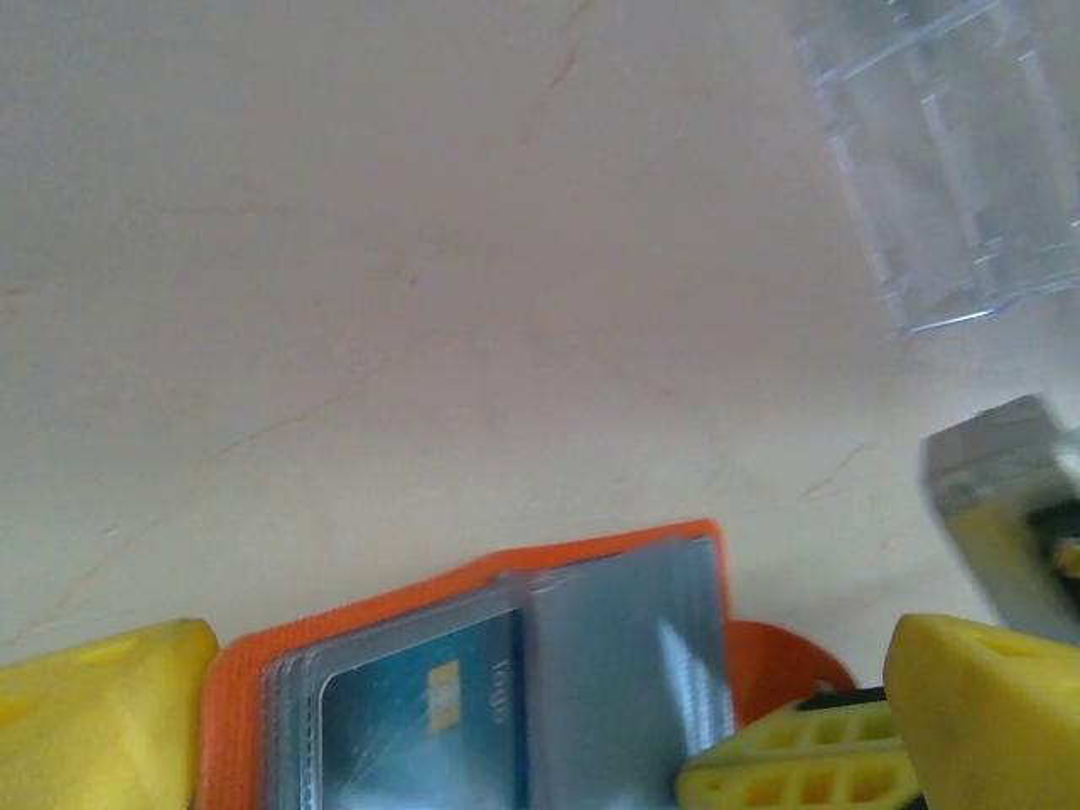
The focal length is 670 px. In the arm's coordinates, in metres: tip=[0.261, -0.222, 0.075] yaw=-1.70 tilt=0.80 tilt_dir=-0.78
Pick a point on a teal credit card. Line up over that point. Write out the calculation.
Teal credit card: at (422, 721)
Spot straight below the gripper: (420, 607)
Gap right in the image ~ 0.000 m
Gap up in the image ~ -0.021 m
Image right, in the arm's axes = (cos(yaw), sin(yaw)) = (cos(-1.70), sin(-1.70)) = (-0.129, -0.992)
Image up, in the arm's axes = (-sin(yaw), cos(yaw)) = (0.992, -0.129)
Move = gap right * image right + gap up * image up = 0.000 * (-0.129, -0.992) + (-0.021) * (0.992, -0.129) = (-0.021, 0.003) m
Target = tip + move = (0.261, -0.222) + (-0.021, 0.003) = (0.240, -0.219) m
Length of the move = sqrt((-0.021)**2 + 0.003**2) = 0.021 m
Lined up to begin with (within 0.02 m)? 0.021 >= 0.02, so no
